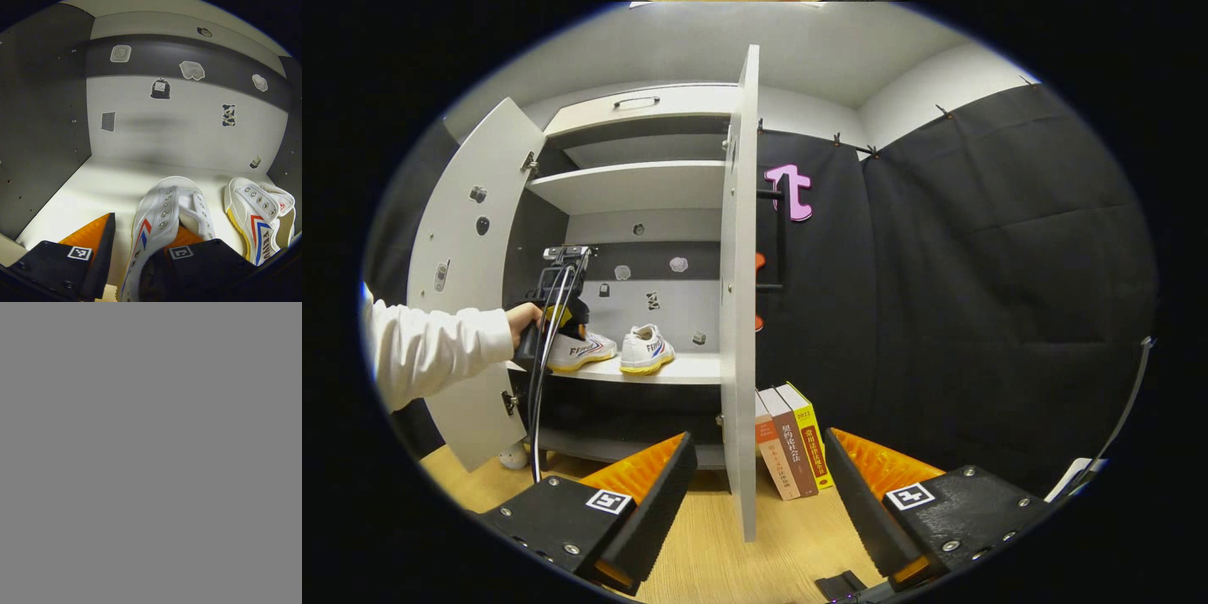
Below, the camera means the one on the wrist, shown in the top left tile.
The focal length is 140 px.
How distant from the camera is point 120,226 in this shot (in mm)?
148

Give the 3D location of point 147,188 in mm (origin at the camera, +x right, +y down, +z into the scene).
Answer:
(-4, 74, 229)

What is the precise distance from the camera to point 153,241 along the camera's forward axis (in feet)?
0.262

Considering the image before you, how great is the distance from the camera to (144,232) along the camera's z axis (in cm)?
9.7

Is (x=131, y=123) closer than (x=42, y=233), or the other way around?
(x=42, y=233)

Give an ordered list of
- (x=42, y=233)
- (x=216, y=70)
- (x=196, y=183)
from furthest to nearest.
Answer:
(x=196, y=183) → (x=216, y=70) → (x=42, y=233)

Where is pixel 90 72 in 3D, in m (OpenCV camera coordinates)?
(-0.109, -0.176, 0.199)

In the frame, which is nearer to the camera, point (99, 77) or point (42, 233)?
point (42, 233)

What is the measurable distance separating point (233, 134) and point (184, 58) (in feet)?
0.630

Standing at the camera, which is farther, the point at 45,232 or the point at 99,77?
the point at 99,77

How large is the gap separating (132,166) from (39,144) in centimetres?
19.6

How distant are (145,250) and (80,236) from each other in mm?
52

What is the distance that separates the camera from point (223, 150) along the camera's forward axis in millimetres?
270

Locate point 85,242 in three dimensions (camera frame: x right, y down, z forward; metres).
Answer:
(-0.044, 0.077, 0.067)

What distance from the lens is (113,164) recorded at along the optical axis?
0.288m

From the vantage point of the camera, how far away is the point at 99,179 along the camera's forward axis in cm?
23.6

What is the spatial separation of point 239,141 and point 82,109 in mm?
341

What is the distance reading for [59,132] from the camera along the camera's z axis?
17.4 centimetres

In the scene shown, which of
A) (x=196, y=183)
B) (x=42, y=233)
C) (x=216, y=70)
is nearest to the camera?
(x=42, y=233)

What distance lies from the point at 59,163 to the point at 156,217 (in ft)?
0.593

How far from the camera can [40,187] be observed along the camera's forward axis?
138 mm

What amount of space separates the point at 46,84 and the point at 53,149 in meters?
0.113

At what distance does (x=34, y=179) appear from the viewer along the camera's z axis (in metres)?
0.127
